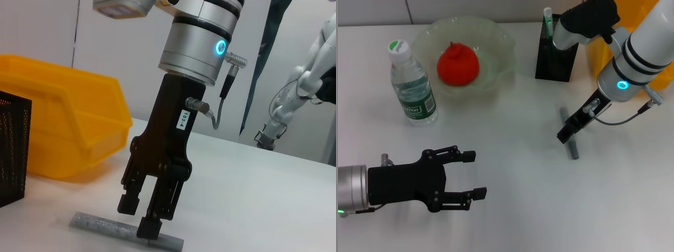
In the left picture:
(1) Seen from the camera, which is farther off, the spot at pixel (48, 242) or the spot at pixel (94, 65)? Answer in a sentence.
Solution: Comparing the spot at pixel (48, 242) with the spot at pixel (94, 65), the object at greater depth is the spot at pixel (94, 65).
(2) Distance of the spot at pixel (48, 242) relative to the glue located at (99, 226)? Give it in mm. A rough figure will do. Answer in a sentence.
Solution: As the crow flies, the glue located at (99, 226) to the spot at pixel (48, 242) is 49 millimetres.
(3) How far off is the spot at pixel (86, 247) from whoever took this picture? Give it in mm. A rough figure will do. Answer in a sentence.
Solution: Relative to the camera, the spot at pixel (86, 247) sits at a depth of 357 millimetres.
(4) How far into the scene is the glue located at (99, 226), counting from the camera? Give it in mm. A rough figure will do. Answer in a sentence.
Solution: The estimated depth of the glue located at (99, 226) from the camera is 379 millimetres.
(5) Estimate the camera's range to the spot at pixel (200, 44). Give it in mm. A rough figure will do. Answer in a sentence.
Solution: Looking through the camera, the spot at pixel (200, 44) is about 316 millimetres away.
